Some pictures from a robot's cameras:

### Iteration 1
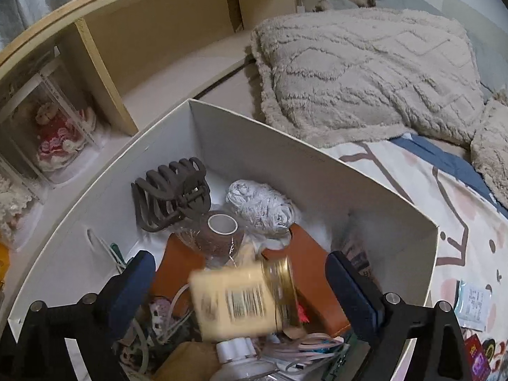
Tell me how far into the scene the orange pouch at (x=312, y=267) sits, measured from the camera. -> ~6.7 in

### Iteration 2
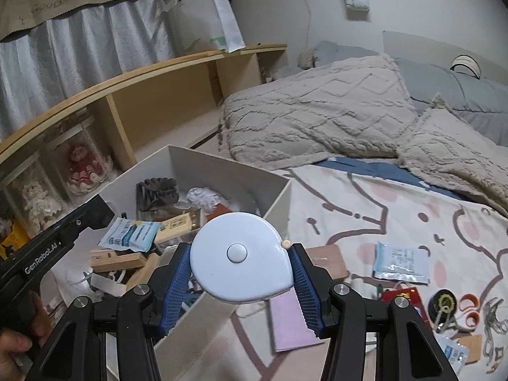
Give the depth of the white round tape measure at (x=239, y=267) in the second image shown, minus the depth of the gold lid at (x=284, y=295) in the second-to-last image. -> -1.2 in
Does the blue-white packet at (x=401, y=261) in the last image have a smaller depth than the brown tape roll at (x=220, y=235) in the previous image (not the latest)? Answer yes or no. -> no
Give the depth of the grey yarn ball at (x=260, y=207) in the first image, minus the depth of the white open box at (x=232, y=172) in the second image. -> -5.1 in
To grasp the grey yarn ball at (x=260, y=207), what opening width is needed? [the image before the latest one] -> ~1.7 in
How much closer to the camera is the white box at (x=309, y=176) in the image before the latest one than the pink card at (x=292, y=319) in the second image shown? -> 1.6 in
